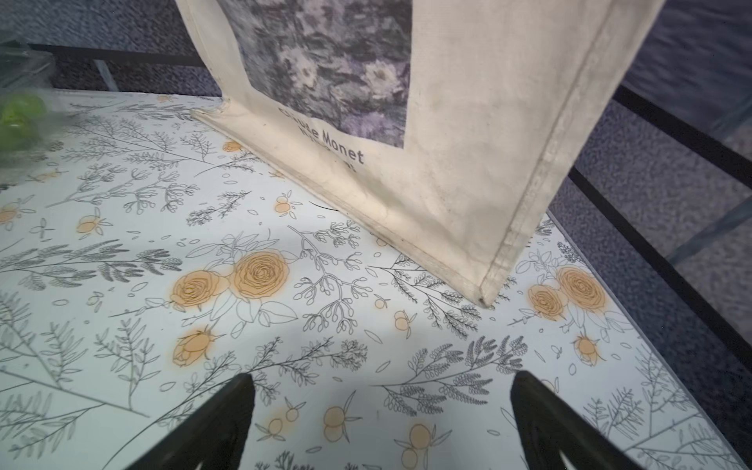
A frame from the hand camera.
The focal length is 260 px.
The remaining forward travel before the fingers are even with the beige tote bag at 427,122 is 12.5 cm.
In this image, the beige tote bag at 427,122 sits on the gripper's right.
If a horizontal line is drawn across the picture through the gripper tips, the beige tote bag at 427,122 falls above it.
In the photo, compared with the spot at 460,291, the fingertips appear lower.
